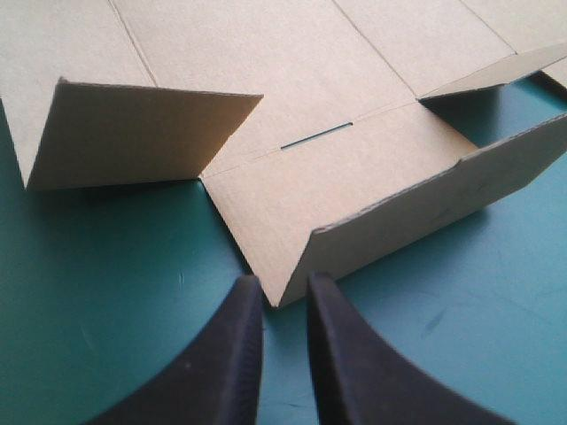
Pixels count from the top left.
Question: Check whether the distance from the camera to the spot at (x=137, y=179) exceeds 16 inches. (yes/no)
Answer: No

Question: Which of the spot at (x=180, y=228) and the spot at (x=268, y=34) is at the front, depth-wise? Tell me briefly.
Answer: Looks like the spot at (x=180, y=228).

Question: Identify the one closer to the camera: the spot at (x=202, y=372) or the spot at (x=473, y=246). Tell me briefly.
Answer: The spot at (x=202, y=372) is closer.

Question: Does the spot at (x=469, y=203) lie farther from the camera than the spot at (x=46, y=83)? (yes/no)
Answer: No

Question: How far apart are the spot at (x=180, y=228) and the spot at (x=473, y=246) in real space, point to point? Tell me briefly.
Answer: It comes to 7.2 inches.

